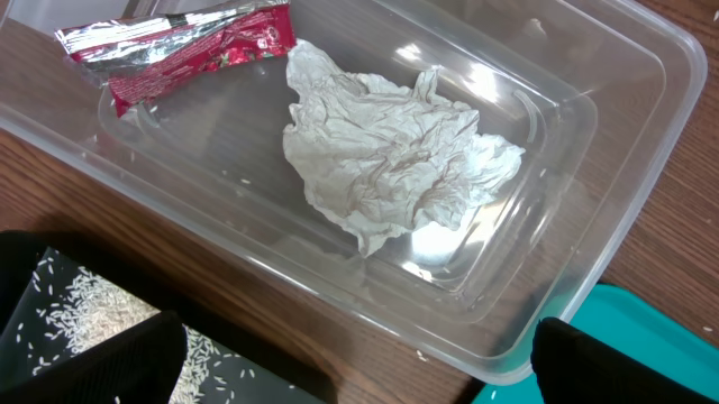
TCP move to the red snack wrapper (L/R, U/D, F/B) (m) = left 0.126; up 0.059; forward 0.162
